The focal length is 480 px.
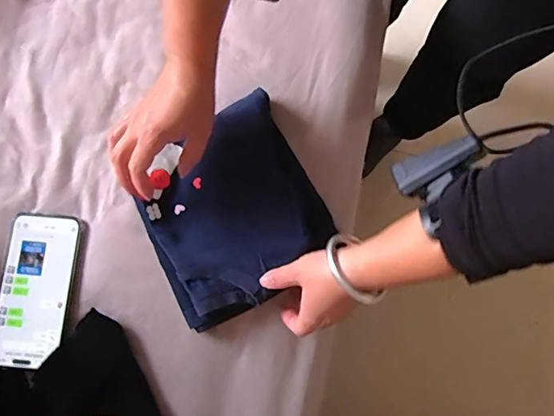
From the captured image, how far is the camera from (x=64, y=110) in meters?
0.54

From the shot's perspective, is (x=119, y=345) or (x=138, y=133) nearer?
(x=138, y=133)

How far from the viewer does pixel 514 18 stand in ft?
1.88

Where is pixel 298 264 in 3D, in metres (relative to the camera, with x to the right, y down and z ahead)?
(0.020, 0.053, 0.453)

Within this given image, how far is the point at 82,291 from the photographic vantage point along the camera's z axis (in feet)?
1.64

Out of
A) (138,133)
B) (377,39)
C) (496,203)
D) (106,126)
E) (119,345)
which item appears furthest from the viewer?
(377,39)

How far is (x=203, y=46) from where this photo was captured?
1.338 feet

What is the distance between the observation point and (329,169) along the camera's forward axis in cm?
55.4

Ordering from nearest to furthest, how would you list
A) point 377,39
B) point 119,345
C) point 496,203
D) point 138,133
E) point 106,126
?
point 496,203
point 138,133
point 119,345
point 106,126
point 377,39

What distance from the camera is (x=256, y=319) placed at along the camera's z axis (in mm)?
518

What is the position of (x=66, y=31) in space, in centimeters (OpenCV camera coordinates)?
(-25.3, -21.2, 55.7)

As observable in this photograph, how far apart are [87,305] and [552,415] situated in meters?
1.12

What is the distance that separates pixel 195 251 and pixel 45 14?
347mm

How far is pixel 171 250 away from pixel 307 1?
340mm

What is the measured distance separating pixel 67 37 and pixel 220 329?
389 millimetres

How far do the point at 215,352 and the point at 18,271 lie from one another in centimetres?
22.9

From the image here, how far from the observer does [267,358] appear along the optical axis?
51.6 centimetres

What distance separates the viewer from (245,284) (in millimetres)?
491

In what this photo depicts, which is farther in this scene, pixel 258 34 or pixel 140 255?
pixel 258 34

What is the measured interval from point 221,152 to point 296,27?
189 mm

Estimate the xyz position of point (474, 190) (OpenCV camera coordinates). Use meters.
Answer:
(0.142, -0.012, 0.353)

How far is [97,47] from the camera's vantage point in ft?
1.83

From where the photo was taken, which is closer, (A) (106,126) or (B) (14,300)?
(B) (14,300)
